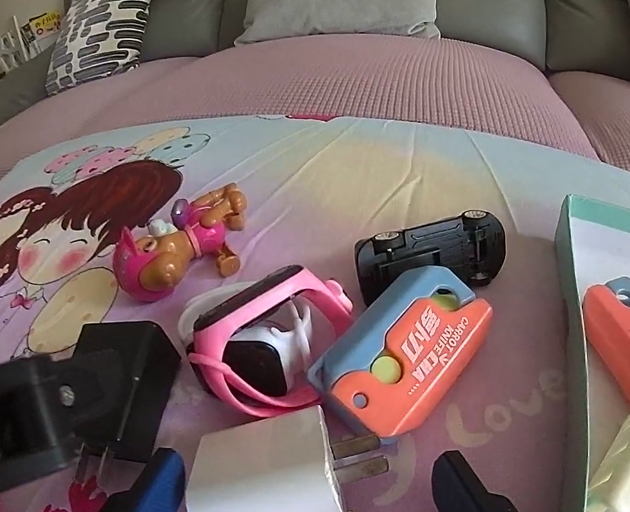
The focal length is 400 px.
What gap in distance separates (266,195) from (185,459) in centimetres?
16.7

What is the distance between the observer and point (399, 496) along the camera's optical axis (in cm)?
11.1

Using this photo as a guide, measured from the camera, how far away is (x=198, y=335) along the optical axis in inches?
4.80

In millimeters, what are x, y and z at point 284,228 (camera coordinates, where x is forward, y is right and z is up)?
(221, -17, 15)

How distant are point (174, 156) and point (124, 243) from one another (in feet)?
0.54

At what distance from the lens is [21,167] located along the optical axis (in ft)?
1.43

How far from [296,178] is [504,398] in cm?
18.6

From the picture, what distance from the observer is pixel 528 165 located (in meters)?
0.26

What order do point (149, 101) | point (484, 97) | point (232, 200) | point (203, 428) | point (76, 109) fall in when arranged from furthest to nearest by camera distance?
point (76, 109) > point (149, 101) > point (484, 97) > point (232, 200) > point (203, 428)

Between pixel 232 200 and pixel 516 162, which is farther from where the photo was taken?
pixel 516 162

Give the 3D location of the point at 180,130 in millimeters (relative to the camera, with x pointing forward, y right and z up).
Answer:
(377, -133, 134)

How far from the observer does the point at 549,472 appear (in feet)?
0.35

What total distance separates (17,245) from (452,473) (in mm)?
339

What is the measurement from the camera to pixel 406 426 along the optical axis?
118 mm

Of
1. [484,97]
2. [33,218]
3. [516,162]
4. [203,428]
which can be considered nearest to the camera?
[203,428]

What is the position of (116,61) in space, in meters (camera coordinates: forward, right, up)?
(0.870, -0.501, 0.547)

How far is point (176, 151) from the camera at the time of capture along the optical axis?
329 mm

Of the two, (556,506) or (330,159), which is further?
(330,159)

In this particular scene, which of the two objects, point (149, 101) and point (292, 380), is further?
point (149, 101)

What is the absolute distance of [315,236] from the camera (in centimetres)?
21.3

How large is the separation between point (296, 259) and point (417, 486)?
123 millimetres

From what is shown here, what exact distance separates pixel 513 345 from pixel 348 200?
0.414 feet

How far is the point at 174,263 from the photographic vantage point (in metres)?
0.18
